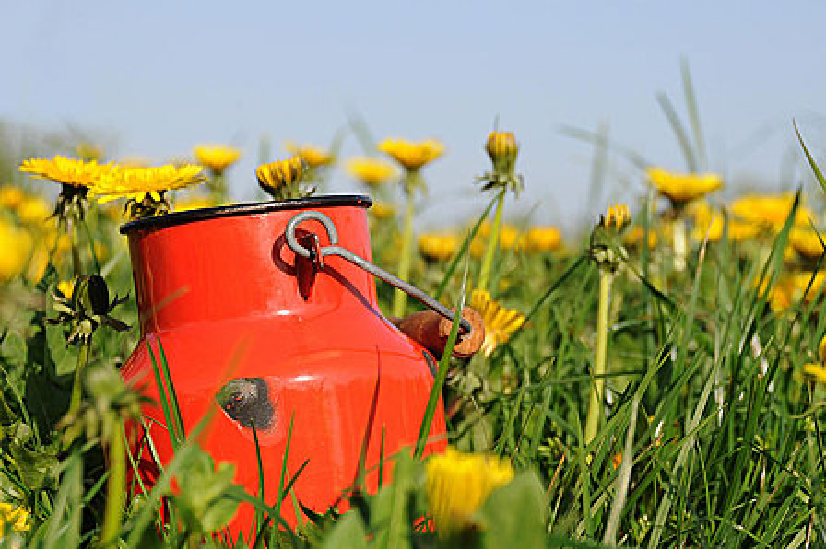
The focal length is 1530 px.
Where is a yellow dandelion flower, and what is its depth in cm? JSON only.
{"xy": [146, 183], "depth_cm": 62.7}
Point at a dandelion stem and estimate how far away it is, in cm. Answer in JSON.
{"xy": [600, 354], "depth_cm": 68.0}
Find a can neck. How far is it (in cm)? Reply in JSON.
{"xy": [246, 271], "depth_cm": 59.3}
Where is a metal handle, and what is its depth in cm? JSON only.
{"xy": [358, 262], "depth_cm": 59.3}
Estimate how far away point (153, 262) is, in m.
0.601
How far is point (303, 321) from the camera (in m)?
0.594
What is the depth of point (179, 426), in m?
0.564
